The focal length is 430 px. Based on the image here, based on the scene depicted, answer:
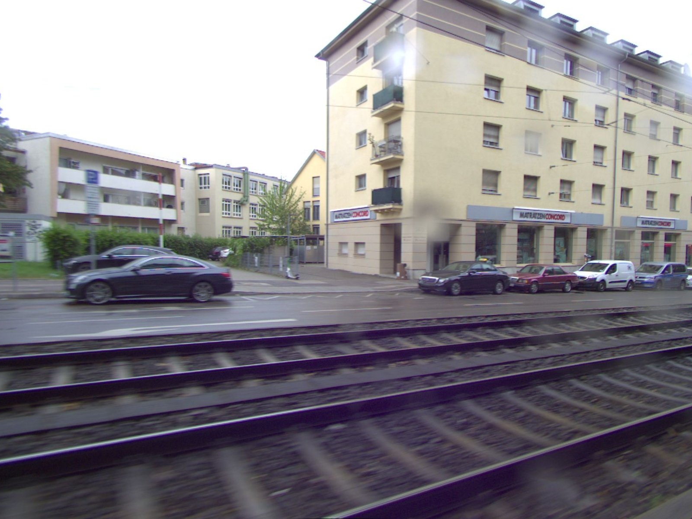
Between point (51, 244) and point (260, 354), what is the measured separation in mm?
16861

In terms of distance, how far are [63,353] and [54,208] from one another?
37129 millimetres

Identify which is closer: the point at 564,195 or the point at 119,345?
the point at 119,345

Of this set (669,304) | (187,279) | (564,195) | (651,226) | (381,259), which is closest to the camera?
(187,279)

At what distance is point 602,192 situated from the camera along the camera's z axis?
1278 inches

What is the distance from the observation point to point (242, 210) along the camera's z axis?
57171mm

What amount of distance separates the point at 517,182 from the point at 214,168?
3726cm

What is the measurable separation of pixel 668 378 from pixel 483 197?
2069cm

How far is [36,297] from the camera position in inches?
528

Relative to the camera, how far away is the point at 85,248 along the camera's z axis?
21252 millimetres

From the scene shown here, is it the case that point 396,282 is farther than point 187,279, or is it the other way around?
point 396,282

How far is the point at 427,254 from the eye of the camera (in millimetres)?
28564

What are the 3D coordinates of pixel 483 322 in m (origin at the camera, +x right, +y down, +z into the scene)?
(3.46, 1.53, 10.73)

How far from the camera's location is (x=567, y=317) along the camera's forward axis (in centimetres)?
1219

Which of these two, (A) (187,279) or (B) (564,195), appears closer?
(A) (187,279)

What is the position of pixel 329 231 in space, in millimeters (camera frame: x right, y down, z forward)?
(-1225, -2020, 32122)

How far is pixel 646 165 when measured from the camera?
35.8m

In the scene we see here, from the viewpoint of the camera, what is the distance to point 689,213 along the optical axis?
39.3 metres

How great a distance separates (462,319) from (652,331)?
466 cm

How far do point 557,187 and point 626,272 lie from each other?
7662mm

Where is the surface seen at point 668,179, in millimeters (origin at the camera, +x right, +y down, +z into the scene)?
(28171, -6703, 37203)

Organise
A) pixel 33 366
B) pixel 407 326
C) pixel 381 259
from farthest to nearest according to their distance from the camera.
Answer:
1. pixel 381 259
2. pixel 407 326
3. pixel 33 366

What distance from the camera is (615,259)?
2515 cm
